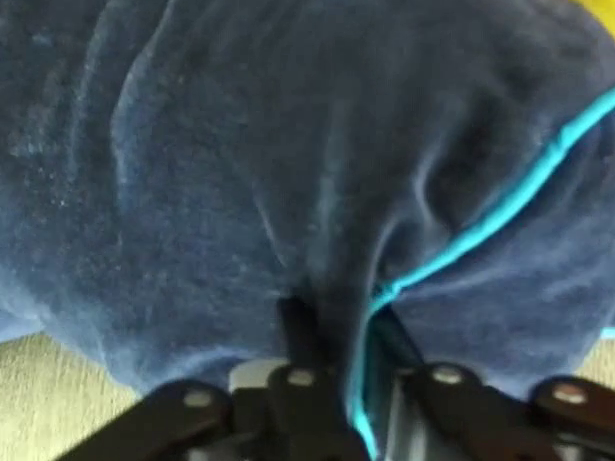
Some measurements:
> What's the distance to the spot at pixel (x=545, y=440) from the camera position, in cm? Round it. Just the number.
11
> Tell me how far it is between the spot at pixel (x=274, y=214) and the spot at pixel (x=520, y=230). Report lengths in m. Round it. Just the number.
0.05
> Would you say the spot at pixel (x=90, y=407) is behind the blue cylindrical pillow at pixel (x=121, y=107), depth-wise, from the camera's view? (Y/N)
Y
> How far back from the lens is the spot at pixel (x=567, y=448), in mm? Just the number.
121
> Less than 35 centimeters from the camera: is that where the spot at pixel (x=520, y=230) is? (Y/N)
Y
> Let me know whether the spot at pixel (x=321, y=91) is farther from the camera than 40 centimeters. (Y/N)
N
